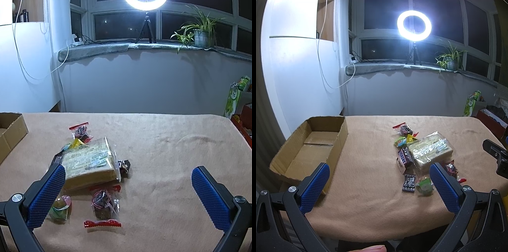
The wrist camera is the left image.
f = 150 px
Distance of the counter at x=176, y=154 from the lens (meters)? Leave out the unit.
0.329
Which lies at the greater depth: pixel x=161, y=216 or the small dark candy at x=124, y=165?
small dark candy at x=124, y=165
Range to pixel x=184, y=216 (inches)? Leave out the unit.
8.0
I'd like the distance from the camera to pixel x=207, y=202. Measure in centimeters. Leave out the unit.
7.8
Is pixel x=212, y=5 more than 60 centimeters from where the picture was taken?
Yes
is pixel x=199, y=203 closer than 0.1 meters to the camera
No
